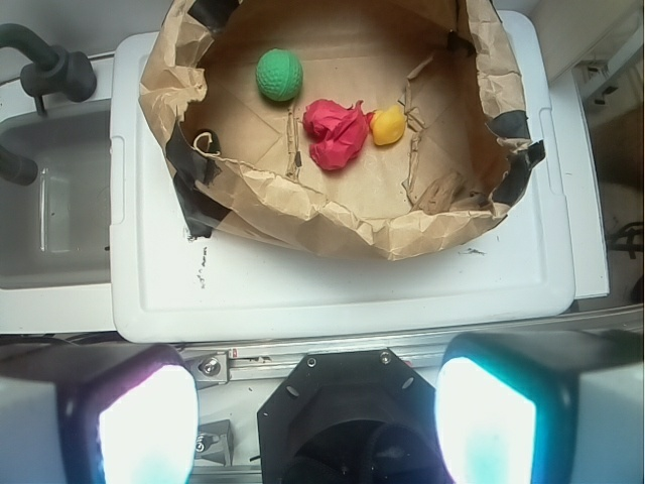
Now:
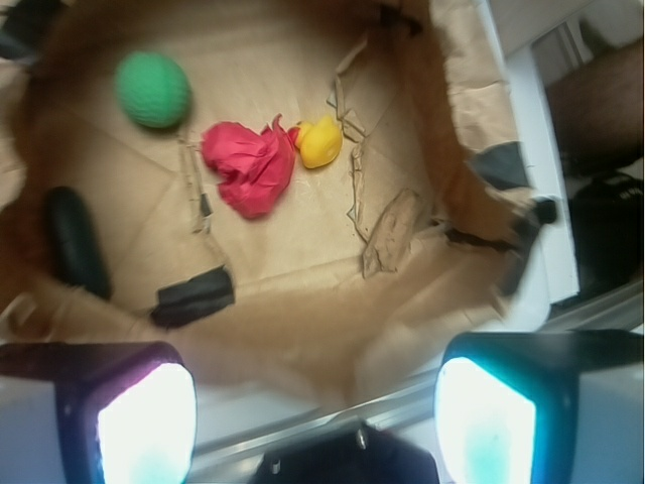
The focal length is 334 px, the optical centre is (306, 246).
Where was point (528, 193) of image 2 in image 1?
[526, 141]
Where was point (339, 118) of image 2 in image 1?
[405, 113]
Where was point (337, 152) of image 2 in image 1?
[400, 135]
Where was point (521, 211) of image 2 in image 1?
[518, 152]
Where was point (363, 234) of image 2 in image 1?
[412, 200]
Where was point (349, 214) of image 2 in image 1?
[403, 183]
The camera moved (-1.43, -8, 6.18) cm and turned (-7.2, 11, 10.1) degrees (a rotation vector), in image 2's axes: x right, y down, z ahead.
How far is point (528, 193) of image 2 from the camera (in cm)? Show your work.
Match in image 1: (526, 141)
Lens distortion: too large to triangulate
Depth ≈ 12.9 cm
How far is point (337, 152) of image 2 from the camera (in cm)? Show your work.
Match in image 1: (400, 135)
Lens distortion: small
With the camera's turn undone = (400, 135) rotated by (7.2, -11, -10.1) degrees = (312, 81)
Parallax in y = 81 − 152 = -71 px
Pixels from centre = 81 − 246 = -165 px
Depth = (focal length × move down − pixels from centre × move ahead) ÷ parallax = (334 × (-8) − (-165) × 6.18) ÷ (-71) = (-2672 − (-1019.7)) ÷ (-71) = -1652.3 ÷ (-71) = 23.3 cm
